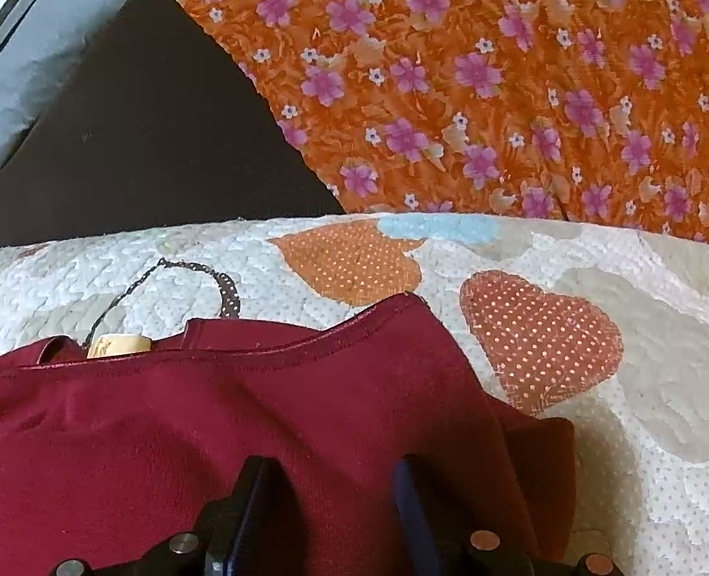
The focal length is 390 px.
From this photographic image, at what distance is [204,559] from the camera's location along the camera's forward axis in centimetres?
6.0

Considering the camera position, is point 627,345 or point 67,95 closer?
point 627,345

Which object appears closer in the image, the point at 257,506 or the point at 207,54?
the point at 257,506

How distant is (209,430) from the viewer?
12.2 cm

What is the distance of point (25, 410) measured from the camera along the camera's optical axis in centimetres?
12.8

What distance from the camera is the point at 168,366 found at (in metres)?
0.145

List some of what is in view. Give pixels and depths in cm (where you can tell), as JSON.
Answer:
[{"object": "shirt", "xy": [171, 441], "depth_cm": 11.9}, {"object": "label", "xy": [121, 344], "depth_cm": 17.1}, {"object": "grey bag", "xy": [51, 30]}, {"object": "mat", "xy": [671, 378]}]

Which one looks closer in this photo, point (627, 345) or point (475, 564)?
point (475, 564)

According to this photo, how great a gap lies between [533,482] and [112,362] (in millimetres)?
176

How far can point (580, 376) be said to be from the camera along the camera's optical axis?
0.151 m

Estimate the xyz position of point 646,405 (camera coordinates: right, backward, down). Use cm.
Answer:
(13.4, -13.6, 4.4)

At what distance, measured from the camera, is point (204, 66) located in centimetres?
26.6

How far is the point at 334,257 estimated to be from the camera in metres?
0.236

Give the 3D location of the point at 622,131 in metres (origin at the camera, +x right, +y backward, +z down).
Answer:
(0.204, -0.232, -0.133)

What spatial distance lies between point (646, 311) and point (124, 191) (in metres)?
0.442

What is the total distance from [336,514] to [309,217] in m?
0.249

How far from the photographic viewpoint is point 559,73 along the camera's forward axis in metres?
0.222

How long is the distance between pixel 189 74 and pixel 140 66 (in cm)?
5.4
